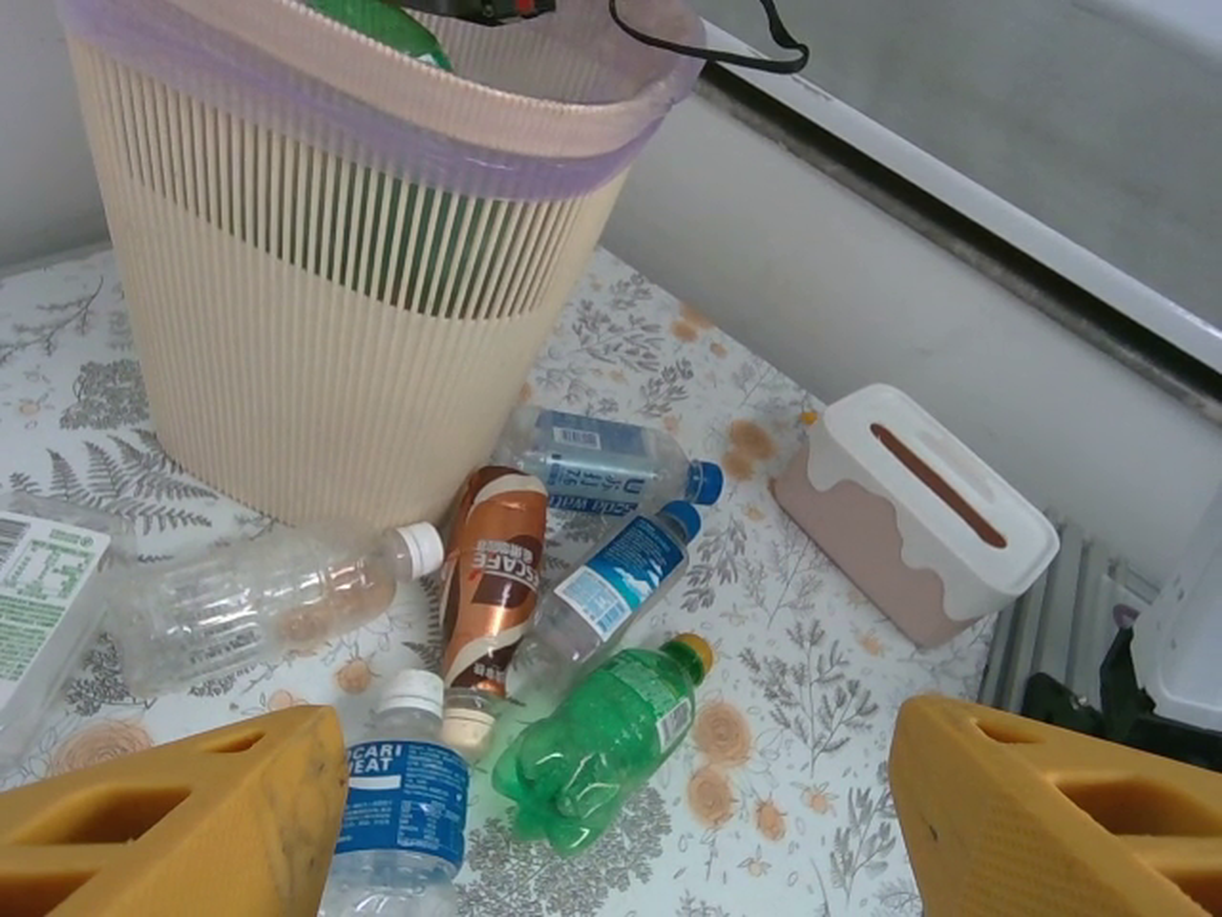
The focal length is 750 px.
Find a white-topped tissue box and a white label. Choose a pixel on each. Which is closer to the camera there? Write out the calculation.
White-topped tissue box: at (898, 501), depth ≈ 53.4 cm
White label: at (48, 558), depth ≈ 35.1 cm
Compare the depths: 35.1 < 53.4
Answer: white label
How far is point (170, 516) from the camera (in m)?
0.429
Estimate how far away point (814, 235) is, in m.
0.810
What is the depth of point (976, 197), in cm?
68.7
